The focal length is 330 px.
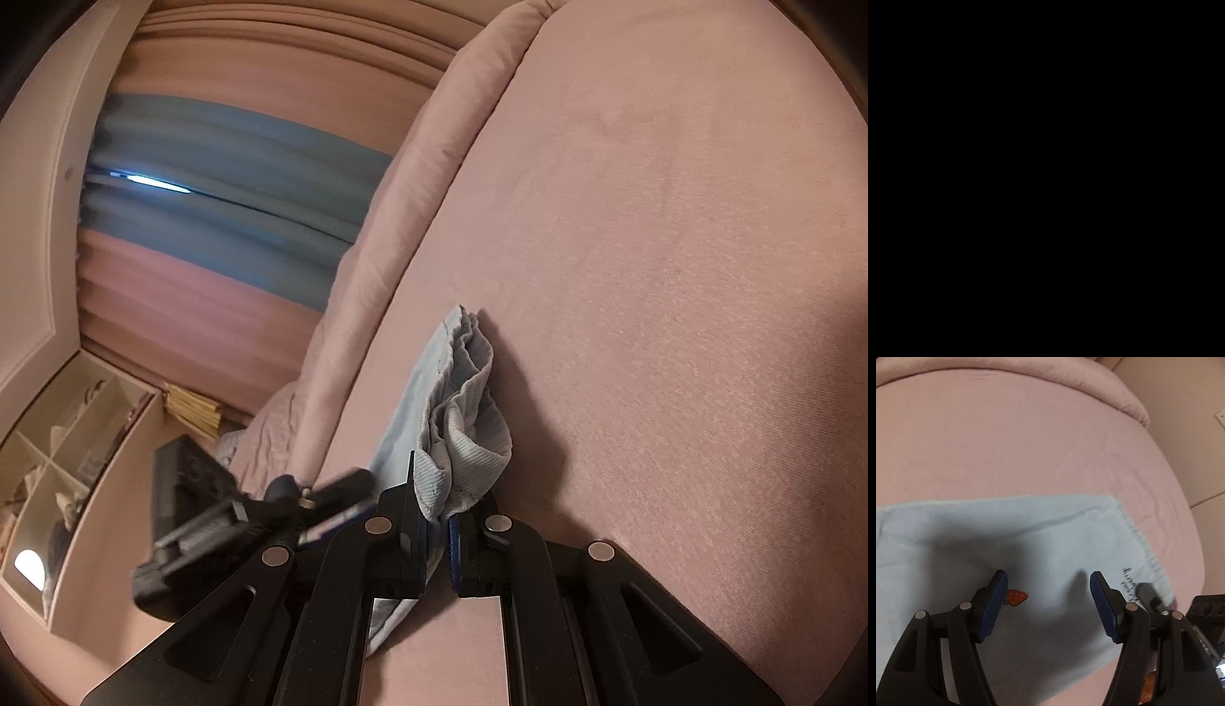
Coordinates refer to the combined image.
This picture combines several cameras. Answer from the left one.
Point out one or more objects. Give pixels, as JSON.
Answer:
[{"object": "sheet", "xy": [678, 272]}]

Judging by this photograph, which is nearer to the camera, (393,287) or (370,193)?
(393,287)

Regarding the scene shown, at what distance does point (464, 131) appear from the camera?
1.308 ft

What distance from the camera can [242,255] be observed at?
1.185 m

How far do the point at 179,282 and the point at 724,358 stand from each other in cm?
168.0

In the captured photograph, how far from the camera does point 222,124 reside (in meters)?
0.867

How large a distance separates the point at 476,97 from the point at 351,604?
1.838 feet

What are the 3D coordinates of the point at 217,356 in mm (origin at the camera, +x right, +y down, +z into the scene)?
(-1042, -66, 1389)

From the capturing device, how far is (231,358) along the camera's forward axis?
1.420m

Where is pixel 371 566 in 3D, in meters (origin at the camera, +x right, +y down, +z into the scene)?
(-0.015, 0.047, 0.070)

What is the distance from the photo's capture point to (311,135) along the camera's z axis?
967 mm

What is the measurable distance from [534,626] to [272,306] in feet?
4.928

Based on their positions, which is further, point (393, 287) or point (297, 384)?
point (297, 384)

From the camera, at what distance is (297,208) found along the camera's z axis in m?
1.116

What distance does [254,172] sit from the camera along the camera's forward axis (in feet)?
3.318

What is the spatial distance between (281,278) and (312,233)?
235mm

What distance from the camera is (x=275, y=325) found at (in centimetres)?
138.1

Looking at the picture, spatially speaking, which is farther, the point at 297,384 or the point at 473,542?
the point at 297,384
